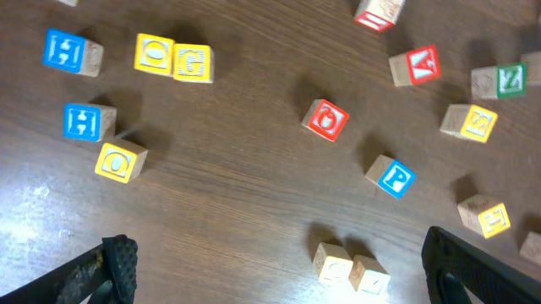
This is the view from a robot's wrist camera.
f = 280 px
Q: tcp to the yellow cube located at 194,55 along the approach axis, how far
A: 7.2 in
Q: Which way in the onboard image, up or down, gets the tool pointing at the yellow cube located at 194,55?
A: up
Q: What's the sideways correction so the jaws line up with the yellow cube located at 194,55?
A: left: 2.6 in
